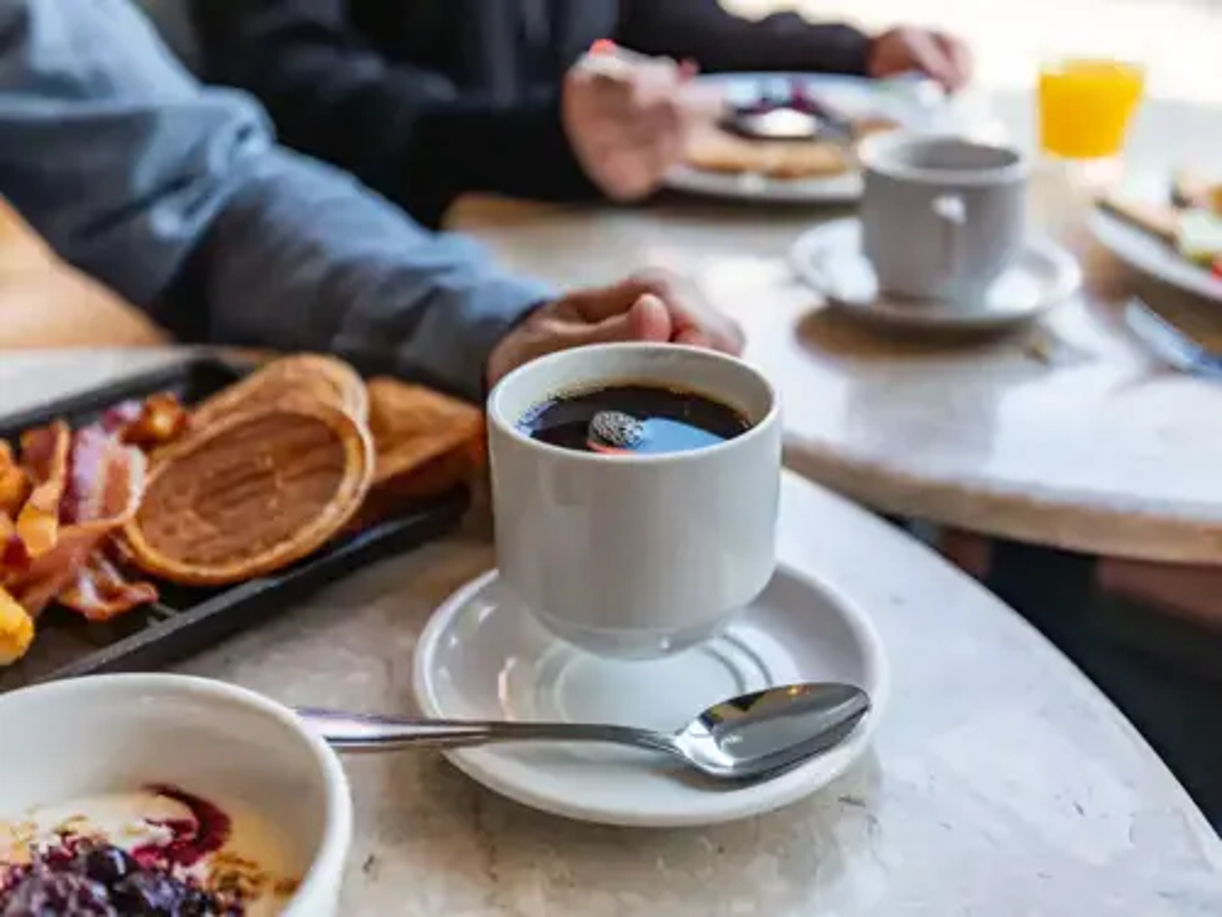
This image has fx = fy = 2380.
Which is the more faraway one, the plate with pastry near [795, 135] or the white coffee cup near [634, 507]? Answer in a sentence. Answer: The plate with pastry is more distant.
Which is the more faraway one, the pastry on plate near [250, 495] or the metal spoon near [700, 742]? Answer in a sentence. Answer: The pastry on plate is more distant.
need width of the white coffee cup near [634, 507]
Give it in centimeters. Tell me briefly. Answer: Roughly 8.7 centimeters.
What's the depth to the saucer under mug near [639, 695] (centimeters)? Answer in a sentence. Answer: The depth is 76.0 centimeters.
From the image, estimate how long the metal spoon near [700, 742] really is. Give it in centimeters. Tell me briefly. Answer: close to 16.8 centimeters
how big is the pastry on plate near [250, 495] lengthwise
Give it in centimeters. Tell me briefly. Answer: close to 9.3 centimeters
